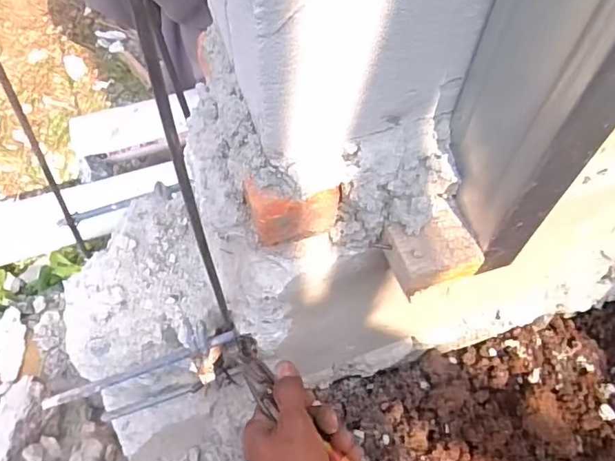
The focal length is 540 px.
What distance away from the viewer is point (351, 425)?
597mm

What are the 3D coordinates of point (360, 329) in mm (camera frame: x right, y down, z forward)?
(49, 93, 513)

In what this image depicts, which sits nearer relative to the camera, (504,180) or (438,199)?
(504,180)

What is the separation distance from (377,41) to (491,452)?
47.5 cm

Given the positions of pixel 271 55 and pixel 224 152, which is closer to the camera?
pixel 271 55

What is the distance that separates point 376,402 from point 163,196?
32.1 centimetres

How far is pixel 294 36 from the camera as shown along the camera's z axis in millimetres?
247

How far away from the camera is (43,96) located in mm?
1237

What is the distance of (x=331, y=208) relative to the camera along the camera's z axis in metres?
0.344

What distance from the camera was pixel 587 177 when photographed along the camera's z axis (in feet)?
1.420

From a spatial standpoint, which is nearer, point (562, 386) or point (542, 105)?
point (542, 105)

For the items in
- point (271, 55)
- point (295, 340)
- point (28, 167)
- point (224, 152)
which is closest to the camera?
point (271, 55)

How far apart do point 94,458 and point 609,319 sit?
2.271 feet

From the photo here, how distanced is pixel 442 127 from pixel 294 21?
144 millimetres

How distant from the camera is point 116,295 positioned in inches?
18.47

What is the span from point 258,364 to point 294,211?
6.73 inches

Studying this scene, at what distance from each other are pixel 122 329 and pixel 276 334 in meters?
0.141

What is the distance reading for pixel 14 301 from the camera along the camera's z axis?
97.4 cm

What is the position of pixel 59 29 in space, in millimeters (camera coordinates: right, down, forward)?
(-644, -523, 1370)

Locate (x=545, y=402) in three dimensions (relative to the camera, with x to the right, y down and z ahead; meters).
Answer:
(0.249, 0.180, 0.582)

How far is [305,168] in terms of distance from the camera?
31.6 centimetres

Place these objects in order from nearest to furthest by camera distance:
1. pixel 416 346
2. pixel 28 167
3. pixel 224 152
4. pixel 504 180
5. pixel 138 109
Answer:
pixel 504 180 → pixel 224 152 → pixel 416 346 → pixel 138 109 → pixel 28 167

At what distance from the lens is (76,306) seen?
516mm
